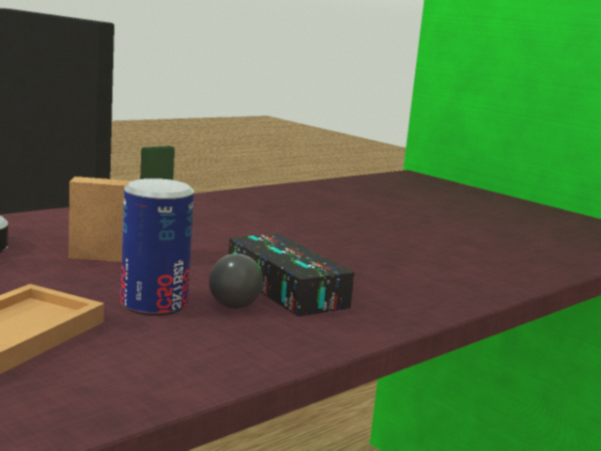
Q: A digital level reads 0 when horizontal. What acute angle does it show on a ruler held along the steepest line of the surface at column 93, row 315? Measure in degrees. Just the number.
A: 89
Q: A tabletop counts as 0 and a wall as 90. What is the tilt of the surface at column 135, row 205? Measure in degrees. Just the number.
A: 90
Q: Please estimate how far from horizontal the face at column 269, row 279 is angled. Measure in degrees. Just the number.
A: 90
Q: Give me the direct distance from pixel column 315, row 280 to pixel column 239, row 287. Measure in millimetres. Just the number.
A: 78
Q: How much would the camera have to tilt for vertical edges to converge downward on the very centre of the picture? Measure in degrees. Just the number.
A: 75
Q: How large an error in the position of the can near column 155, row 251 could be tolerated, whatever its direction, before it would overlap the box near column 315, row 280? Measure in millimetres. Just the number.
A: 86
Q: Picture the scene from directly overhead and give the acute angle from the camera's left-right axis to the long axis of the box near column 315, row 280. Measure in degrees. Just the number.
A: 57
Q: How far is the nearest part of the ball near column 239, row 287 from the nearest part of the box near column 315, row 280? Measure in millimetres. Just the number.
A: 19
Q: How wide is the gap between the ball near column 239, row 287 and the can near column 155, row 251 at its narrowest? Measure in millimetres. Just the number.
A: 20
